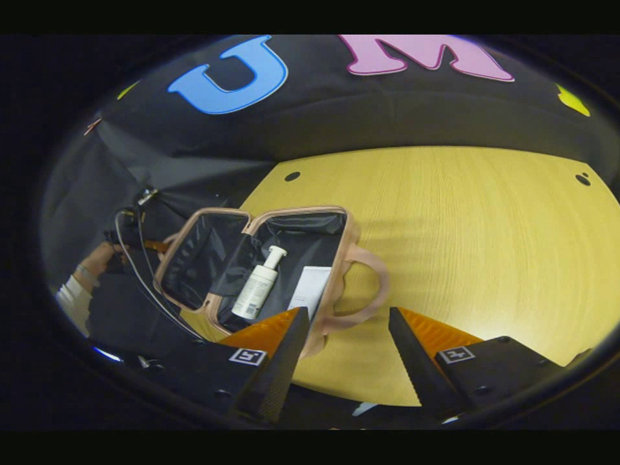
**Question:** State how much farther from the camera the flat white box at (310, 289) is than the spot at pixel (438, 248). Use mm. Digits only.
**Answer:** 54

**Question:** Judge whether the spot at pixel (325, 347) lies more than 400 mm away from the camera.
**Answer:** No.

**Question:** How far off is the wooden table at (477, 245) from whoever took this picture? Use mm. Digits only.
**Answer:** 226

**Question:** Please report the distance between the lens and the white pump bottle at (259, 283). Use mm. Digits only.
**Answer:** 344

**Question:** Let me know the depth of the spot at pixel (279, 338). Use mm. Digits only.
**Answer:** 97

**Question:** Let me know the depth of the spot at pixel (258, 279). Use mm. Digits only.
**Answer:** 347

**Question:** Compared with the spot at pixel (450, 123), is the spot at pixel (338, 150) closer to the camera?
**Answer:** No.

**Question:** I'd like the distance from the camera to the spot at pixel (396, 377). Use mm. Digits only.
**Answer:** 177

